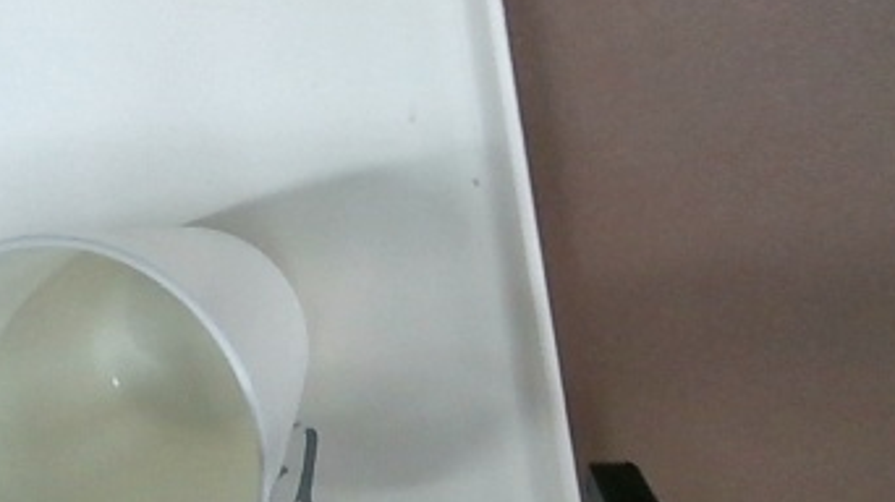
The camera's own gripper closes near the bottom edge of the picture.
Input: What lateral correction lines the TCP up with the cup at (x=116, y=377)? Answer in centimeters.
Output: Should be 4.8 centimeters to the left.
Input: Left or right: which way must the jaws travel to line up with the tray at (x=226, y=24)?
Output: My answer: left.
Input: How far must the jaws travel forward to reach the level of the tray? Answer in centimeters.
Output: About 9.6 centimeters, forward only.
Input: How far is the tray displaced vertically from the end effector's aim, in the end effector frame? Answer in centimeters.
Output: 7.1 centimeters up in the wrist view.
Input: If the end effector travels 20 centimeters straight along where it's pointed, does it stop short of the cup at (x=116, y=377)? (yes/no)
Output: No.
